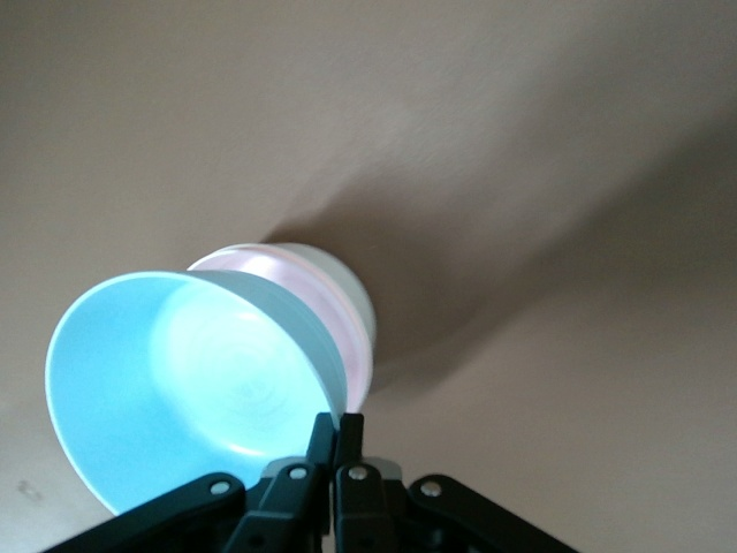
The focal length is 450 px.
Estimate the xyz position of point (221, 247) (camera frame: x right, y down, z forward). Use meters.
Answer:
(-0.097, -0.020, 0.287)

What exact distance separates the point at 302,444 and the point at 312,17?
0.210 metres

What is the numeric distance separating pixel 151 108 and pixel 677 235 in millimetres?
299

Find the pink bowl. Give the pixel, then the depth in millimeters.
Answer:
(259, 257), 227 millimeters

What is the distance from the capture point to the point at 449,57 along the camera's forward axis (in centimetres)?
21.5

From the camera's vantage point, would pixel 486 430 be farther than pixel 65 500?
No

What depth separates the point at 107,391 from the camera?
0.181 m

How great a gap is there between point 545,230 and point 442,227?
5.2 centimetres

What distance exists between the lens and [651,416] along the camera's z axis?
0.779 ft

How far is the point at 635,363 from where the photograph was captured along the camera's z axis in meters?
0.232

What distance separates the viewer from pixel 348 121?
239mm

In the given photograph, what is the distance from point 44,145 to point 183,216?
118mm

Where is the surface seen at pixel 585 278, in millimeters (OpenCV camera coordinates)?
(109, 0, 226)

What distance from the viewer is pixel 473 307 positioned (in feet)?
0.816

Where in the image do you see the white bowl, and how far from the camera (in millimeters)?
(349, 294), 245 millimeters

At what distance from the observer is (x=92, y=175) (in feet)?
0.990

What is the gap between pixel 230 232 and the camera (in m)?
0.282

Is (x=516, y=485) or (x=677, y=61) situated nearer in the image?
(x=677, y=61)

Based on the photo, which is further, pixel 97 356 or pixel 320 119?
pixel 320 119
